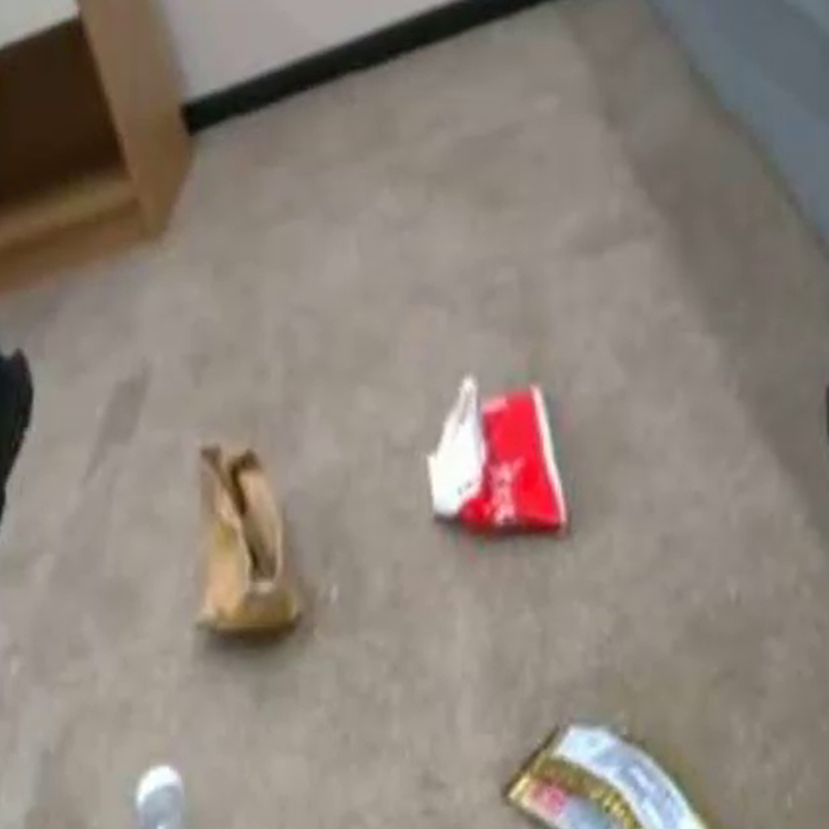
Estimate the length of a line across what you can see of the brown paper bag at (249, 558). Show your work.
Actual size ≈ 15.1 cm
Edge pixels: (249, 635), (251, 451)
Size in pixels = √((251 - 249)² + (635 - 451)²) = 184 px
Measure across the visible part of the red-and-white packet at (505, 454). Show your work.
Actual size ≈ 10.9 cm
Edge pixels: (429, 457), (553, 453)
Size in pixels = √((553 - 429)² + (457 - 453)²) = 124 px
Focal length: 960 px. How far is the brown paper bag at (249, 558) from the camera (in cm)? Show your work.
Distance = focal length × actual size / size in pixels = 960 × 15.1 / 184 = 78.8 cm
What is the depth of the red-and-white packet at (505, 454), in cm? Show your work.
Distance = focal length × actual size / size in pixels = 960 × 10.9 / 124 = 84.4 cm
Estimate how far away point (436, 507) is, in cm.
80.8
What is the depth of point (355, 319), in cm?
110.7
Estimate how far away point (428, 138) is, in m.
1.435
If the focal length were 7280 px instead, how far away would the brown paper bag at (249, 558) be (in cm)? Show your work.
Distance = focal length × actual size / size in pixels = 7280 × 15.1 / 184 = 597.4 cm
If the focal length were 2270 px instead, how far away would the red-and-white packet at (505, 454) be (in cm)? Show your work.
Distance = focal length × actual size / size in pixels = 2270 × 10.9 / 124 = 199.5 cm
